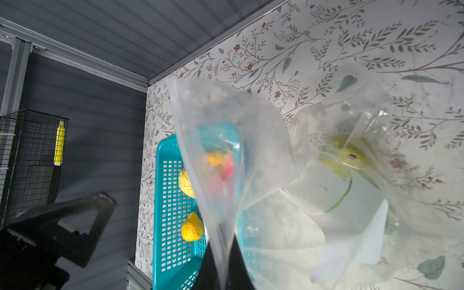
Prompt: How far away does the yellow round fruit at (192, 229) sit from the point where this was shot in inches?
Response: Approx. 15.9 inches

